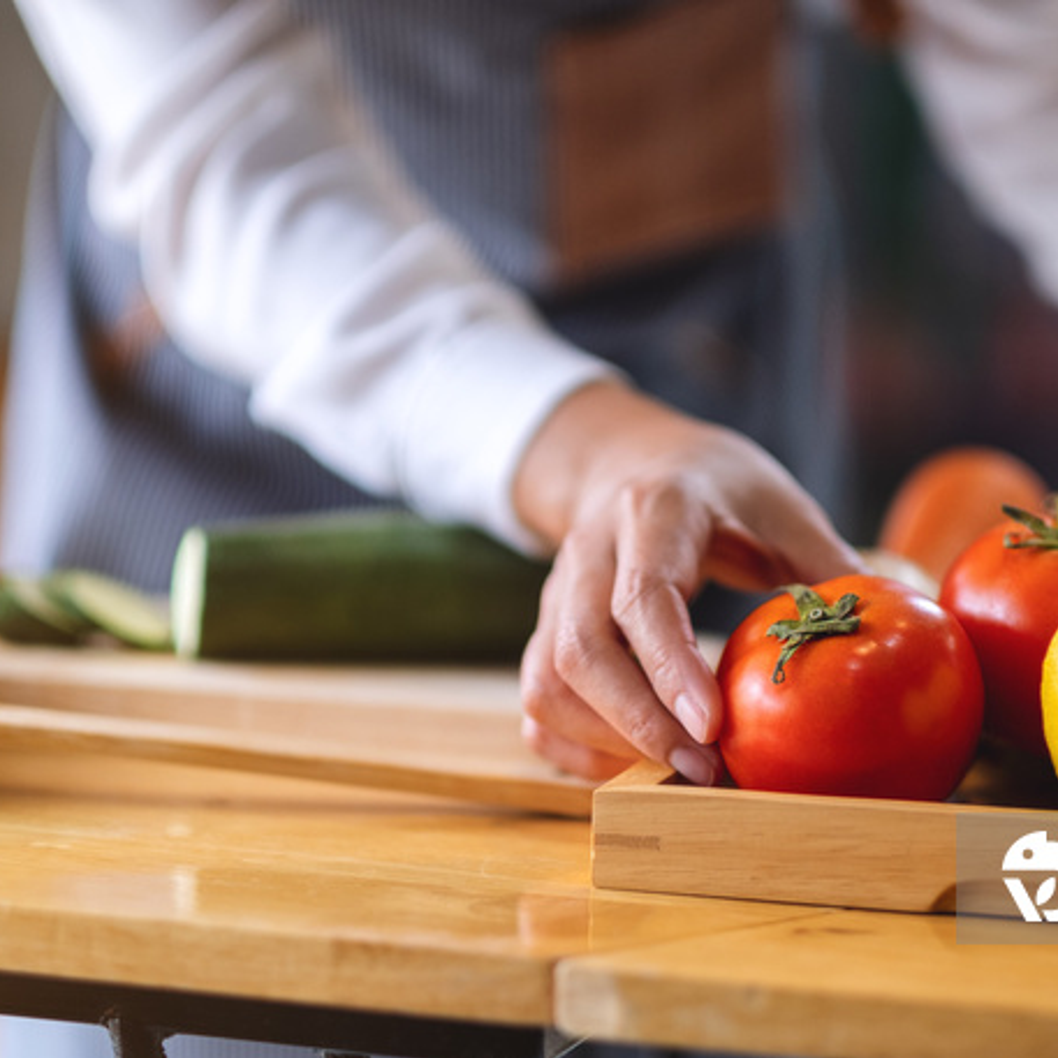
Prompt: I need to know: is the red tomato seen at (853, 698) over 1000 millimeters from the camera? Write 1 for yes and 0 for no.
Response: 0

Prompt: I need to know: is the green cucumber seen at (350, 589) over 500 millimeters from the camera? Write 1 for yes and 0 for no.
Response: 1

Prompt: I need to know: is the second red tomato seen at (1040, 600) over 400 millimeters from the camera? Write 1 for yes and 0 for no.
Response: 1

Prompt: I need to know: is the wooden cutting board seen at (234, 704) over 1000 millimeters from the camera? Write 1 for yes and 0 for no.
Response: 0

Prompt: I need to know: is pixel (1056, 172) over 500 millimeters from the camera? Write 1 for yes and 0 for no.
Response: 1

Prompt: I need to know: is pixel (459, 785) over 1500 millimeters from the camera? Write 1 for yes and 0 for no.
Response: 0

